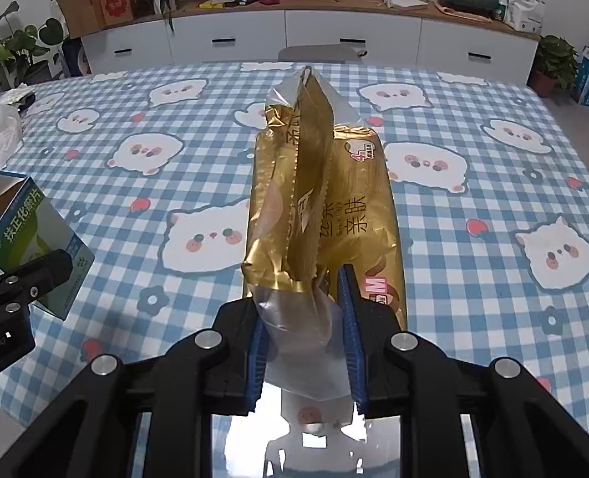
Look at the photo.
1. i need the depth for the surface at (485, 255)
27.7 cm.
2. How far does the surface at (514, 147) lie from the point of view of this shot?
The camera is 36.8 cm from the surface at (514, 147).
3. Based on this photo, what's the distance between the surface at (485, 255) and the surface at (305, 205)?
I get 24.4 cm.
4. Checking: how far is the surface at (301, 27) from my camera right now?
Looks like 121.9 cm.
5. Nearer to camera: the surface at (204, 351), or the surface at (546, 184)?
The surface at (204, 351) is the nearer one.
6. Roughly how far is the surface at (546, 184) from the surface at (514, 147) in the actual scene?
Looks like 7.3 cm.
